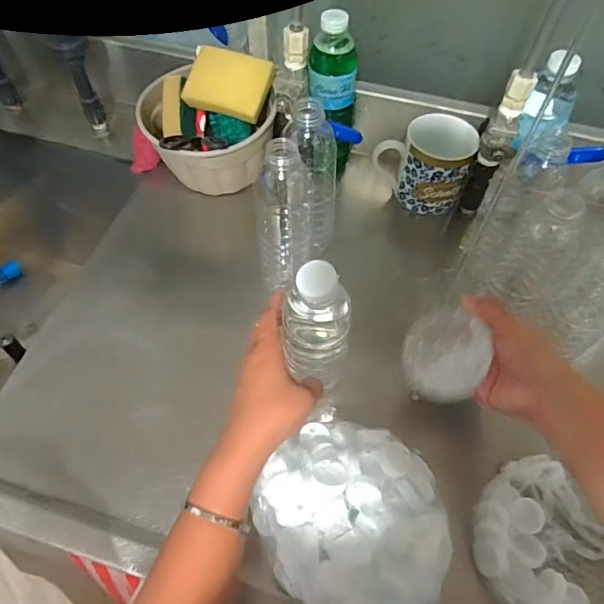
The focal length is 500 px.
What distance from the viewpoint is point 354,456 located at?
452 millimetres

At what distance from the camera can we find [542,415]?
0.403 m

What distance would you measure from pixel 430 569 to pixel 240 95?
0.568 metres

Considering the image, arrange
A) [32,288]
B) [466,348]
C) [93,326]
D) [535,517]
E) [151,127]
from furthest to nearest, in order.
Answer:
[32,288]
[151,127]
[93,326]
[535,517]
[466,348]

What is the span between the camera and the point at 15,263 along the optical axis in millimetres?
1039

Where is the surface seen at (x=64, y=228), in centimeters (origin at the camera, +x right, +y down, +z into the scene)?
(-50.8, -15.8, 106.0)

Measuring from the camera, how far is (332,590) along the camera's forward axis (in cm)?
39.3

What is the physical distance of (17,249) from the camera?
107.1 centimetres

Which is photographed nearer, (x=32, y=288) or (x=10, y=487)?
(x=10, y=487)

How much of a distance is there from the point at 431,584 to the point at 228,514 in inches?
7.79

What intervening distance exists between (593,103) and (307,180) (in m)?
0.500

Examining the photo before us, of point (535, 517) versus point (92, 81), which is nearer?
point (535, 517)

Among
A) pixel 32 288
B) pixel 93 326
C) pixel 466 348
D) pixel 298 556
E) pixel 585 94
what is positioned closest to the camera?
pixel 466 348

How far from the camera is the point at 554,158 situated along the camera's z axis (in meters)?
0.471

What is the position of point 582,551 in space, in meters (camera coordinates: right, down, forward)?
(0.263, 0.233, 0.464)

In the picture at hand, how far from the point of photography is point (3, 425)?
0.498m

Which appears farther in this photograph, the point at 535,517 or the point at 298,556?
the point at 535,517

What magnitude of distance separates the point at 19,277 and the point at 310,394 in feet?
3.015

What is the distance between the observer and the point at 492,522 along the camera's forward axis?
17.80 inches

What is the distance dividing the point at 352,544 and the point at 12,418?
35.6cm

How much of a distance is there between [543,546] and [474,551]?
0.062 m

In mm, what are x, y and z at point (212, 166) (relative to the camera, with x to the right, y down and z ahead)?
(-117, -177, 649)

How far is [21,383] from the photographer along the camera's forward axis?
0.520m
